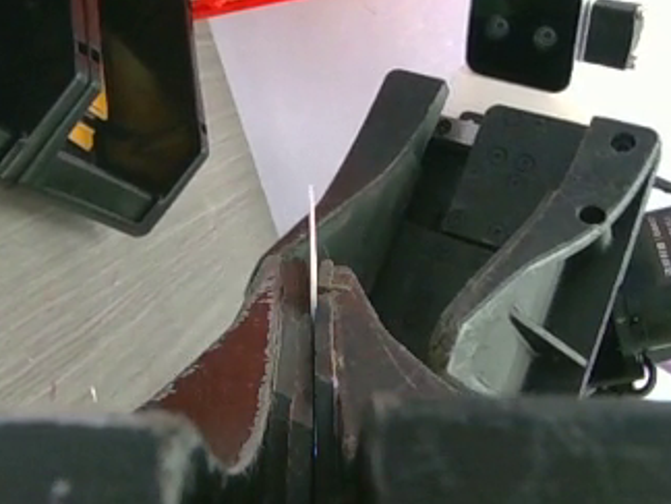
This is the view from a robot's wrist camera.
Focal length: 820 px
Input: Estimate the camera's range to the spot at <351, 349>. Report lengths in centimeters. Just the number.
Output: 10.0
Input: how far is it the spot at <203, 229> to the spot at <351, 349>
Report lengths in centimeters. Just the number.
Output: 55.4
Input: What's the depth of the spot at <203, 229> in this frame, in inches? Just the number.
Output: 25.3
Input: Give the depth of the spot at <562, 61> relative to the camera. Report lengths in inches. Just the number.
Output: 11.4
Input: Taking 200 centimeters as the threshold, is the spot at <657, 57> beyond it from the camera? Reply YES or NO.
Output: NO
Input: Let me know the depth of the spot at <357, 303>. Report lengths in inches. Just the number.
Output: 4.7
